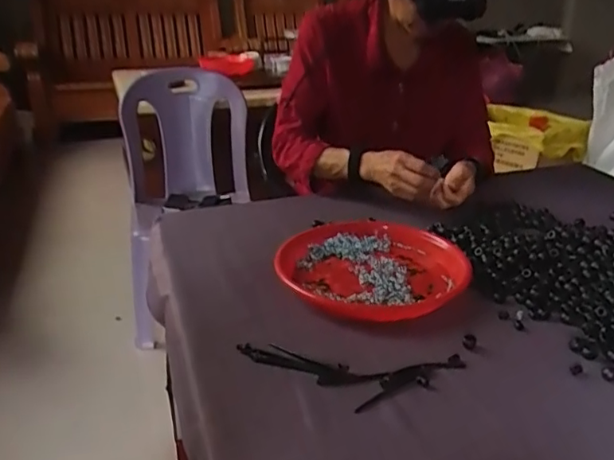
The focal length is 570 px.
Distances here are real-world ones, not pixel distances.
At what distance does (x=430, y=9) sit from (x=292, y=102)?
0.954ft

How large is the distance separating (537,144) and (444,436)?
1.385 metres

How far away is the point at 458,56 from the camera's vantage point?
3.904 feet

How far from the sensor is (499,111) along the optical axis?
2.045 meters

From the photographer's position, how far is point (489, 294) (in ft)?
2.302

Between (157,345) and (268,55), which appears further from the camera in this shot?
(268,55)

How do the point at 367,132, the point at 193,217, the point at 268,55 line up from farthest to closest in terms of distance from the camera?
1. the point at 268,55
2. the point at 367,132
3. the point at 193,217

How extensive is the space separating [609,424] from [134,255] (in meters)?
1.267

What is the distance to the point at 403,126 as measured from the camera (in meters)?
1.153

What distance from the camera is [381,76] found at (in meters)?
1.084

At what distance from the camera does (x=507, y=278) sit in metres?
0.729

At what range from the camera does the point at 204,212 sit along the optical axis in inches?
40.78

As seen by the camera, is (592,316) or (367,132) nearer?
(592,316)

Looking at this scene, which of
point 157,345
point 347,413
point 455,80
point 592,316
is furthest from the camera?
point 157,345

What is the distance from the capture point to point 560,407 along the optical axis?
1.755 feet

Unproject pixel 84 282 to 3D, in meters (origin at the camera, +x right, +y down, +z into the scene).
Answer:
(-0.652, 0.155, 1.667)

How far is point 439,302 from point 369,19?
0.613 metres

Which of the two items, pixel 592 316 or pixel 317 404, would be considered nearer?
pixel 317 404

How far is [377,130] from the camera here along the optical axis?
3.657 ft

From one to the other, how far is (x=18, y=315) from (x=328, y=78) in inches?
44.32

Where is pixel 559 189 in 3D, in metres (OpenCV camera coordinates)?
(0.443, -0.072, 1.002)

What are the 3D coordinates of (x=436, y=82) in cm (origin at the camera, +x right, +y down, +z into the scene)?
(26.7, -30.4, 117.7)

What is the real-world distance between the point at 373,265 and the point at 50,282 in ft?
3.808
